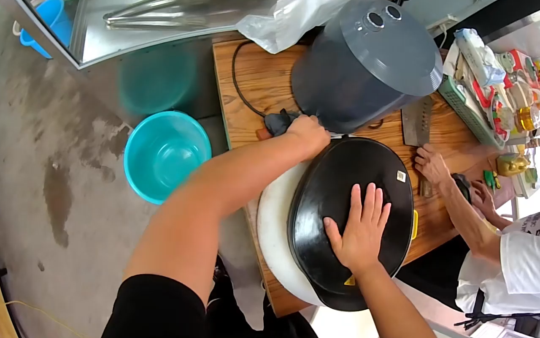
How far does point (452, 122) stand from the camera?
751 mm

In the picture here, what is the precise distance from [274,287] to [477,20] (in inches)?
53.41

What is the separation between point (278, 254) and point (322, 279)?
4.47 inches

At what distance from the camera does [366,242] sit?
42.2 centimetres

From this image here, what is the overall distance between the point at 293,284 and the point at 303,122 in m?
0.343

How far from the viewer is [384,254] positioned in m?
0.540

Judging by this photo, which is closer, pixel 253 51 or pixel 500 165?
pixel 253 51

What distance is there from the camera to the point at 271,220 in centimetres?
52.2

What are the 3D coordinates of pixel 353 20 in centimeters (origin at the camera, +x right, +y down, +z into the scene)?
(13.5, -25.7, 37.4)

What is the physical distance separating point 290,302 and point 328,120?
443mm

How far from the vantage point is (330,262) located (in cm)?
44.9

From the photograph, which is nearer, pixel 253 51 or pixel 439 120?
pixel 253 51

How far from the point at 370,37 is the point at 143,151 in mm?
981

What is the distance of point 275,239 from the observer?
1.722 feet

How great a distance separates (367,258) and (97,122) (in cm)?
138.6

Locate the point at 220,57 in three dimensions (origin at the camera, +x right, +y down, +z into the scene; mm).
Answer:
(-125, -275, 592)

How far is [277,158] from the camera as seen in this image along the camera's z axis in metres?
0.396

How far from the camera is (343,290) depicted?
457 millimetres

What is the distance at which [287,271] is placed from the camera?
52.3 centimetres

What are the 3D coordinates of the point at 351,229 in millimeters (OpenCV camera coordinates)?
(145, 107, 435)
